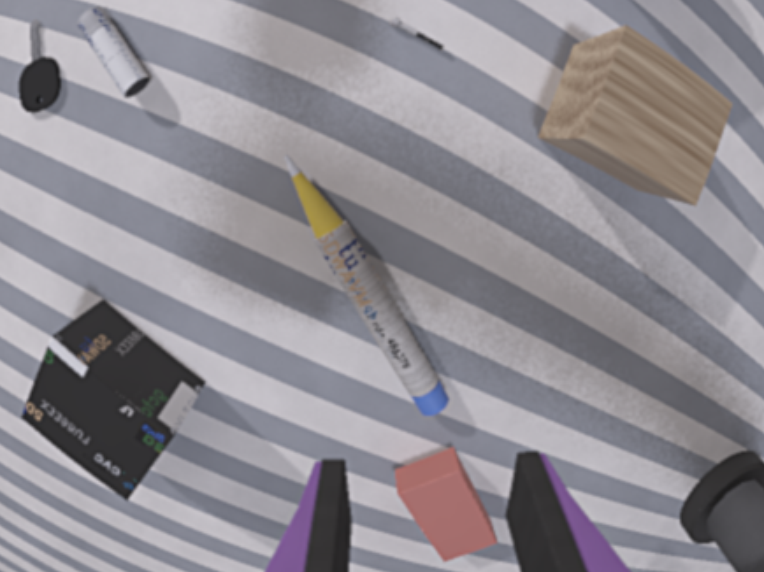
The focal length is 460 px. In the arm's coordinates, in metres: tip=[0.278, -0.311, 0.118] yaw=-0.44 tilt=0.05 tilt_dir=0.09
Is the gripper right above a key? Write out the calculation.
Key: at (39, 78)
Spot straight below the gripper: (404, 344)
Error right in the image ≈ -0.181 m
Error up in the image ≈ 0.145 m
Image right, in the arm's axes = (cos(yaw), sin(yaw)) = (cos(-0.44), sin(-0.44)) = (0.905, -0.426)
Image up, in the arm's axes = (-sin(yaw), cos(yaw)) = (0.426, 0.905)
Move = error right * image right + error up * image up = -0.181 * (0.905, -0.426) + 0.145 * (0.426, 0.905) = (-0.102, 0.208) m
Goal = tip + move = (0.278, -0.311) + (-0.102, 0.208) = (0.176, -0.103) m
Distance to move = sqrt((-0.102)^2 + 0.208^2) = 0.232 m
Lined up (within 0.02 m)? 0.232 >= 0.02, so no
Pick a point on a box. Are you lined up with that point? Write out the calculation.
Box: at (109, 397)
Spot straight below the gripper: (404, 344)
Error right in the image ≈ -0.132 m
Error up in the image ≈ -0.006 m
Image right, in the arm's axes = (cos(yaw), sin(yaw)) = (cos(-0.44), sin(-0.44)) = (0.905, -0.426)
Image up, in the arm's axes = (-sin(yaw), cos(yaw)) = (0.426, 0.905)
Move = error right * image right + error up * image up = -0.132 * (0.905, -0.426) + (-0.006) * (0.426, 0.905) = (-0.122, 0.051) m
Goal = tip + move = (0.278, -0.311) + (-0.122, 0.051) = (0.156, -0.260) m
Distance to move = sqrt((-0.122)^2 + 0.051^2) = 0.132 m
Lined up (within 0.02 m)? 0.132 >= 0.02, so no
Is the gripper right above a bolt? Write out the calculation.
Bolt: at (415, 32)
Spot straight below the gripper: (404, 344)
Error right in the image ≈ 0.006 m
Error up in the image ≈ 0.139 m
Image right, in the arm's axes = (cos(yaw), sin(yaw)) = (cos(-0.44), sin(-0.44)) = (0.905, -0.426)
Image up, in the arm's axes = (-sin(yaw), cos(yaw)) = (0.426, 0.905)
Move = error right * image right + error up * image up = 0.006 * (0.905, -0.426) + 0.139 * (0.426, 0.905) = (0.065, 0.123) m
Goal = tip + move = (0.278, -0.311) + (0.065, 0.123) = (0.343, -0.188) m
Distance to move = sqrt(0.065^2 + 0.123^2) = 0.139 m
Lined up (within 0.02 m)? 0.139 >= 0.02, so no
